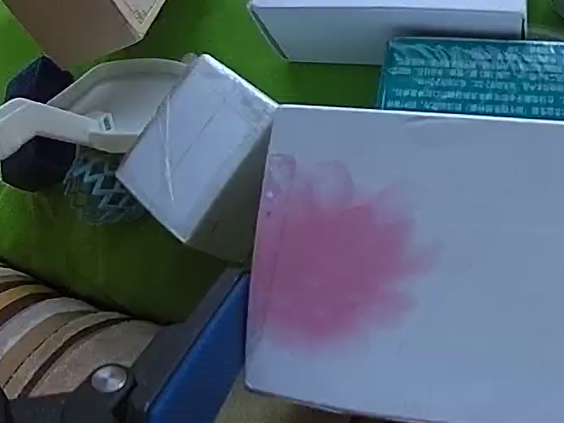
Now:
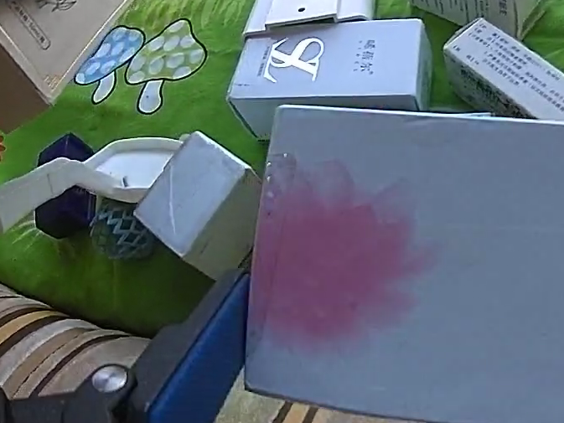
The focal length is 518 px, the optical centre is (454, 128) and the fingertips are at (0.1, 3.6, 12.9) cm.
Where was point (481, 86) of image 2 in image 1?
out of view
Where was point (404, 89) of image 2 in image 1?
[505, 1]
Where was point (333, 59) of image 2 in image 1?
out of view
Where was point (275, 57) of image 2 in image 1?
out of view
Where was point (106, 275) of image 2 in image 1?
[88, 242]
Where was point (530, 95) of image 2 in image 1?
out of view
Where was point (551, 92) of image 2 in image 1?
out of view
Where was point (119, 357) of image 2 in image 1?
[117, 356]
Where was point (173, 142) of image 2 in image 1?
[175, 65]
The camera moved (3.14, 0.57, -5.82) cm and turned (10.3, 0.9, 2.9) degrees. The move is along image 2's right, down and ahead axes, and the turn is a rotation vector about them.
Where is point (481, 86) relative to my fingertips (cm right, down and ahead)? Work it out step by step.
In image 1: out of view, so can't triangulate
Depth ≈ 21.2 cm
Right of the camera = (x − centre x) × depth / focal length = (481 − 454) × 21.2 / 518 = 1.1 cm
Down from the camera = (y − centre y) × depth / focal length = (86 − 128) × 21.2 / 518 = -1.7 cm
From the fingertips = (right, down, depth) − fingertips = (1.1, -1.7, 21.2) − (0.1, 3.6, 12.9) = (1.0, -5.3, 8.3) cm
Would closing now pinch that exact spot? no
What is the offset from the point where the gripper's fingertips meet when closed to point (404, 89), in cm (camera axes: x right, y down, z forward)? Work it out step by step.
In image 1: (505, 1)
Lens distortion: small
Corrected for the turn = (505, 1) rotated by (-10.3, -0.9, -2.9) degrees = (492, 94)
Parallax in x = 492 − 404 = 88 px
Pixels from centre = 492 − 454 = 38 px
Depth = (focal length × move right − pixels from centre × move ahead) / parallax = (518 × 3.14 − 38 × (-5.82)) / 88 = (1626.52 − (-221.16)) / 88 = 1847.68 / 88 = 21.0 cm
Right of the camera = (x − centre x) × depth / focal length = (404 − 454) × 21.0 / 518 = -2.0 cm
Down from the camera = (y − centre y) × depth / focal length = (89 − 128) × 21.0 / 518 = -1.6 cm
From the fingertips = (right, down, depth) − fingertips = (-2.0, -1.6, 21.0) − (0.1, 3.6, 12.9) = (-2.1, -5.2, 8.1) cm
Would closing now pinch that exact spot? no
